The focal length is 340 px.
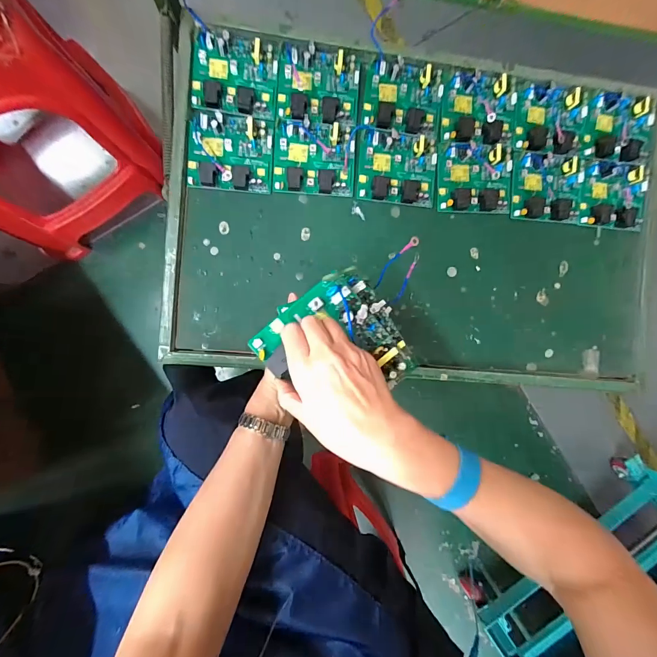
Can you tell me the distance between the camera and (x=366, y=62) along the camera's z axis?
0.557 m

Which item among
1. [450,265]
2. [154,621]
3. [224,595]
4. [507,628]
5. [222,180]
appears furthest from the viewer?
[507,628]

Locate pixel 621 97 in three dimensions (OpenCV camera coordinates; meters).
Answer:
(0.516, -0.406, 0.599)

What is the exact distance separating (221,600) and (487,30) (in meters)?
1.253

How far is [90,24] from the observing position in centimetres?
105.2

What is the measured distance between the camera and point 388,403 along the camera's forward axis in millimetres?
264

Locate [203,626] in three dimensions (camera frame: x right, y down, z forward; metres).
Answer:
(-0.090, 0.214, 0.245)

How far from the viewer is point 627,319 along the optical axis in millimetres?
638

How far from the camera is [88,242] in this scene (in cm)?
82.1

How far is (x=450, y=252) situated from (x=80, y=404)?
2.956 ft

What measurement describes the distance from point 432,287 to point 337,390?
1.285ft

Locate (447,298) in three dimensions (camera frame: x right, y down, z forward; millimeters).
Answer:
(207, -53, 592)

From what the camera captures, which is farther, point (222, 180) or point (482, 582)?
point (482, 582)

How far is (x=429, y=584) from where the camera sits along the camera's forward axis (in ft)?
3.080

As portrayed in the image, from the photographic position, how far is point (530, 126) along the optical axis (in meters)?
0.591

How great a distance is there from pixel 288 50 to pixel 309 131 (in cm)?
13.0

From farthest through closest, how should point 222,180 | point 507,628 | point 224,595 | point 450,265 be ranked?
point 507,628 > point 450,265 > point 222,180 > point 224,595

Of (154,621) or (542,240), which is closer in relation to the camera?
(154,621)

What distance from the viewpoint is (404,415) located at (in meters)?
0.264

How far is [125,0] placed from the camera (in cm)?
110.3

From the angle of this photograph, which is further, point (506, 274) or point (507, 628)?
point (507, 628)

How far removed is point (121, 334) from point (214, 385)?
61.7 centimetres

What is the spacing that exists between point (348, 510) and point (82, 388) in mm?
696
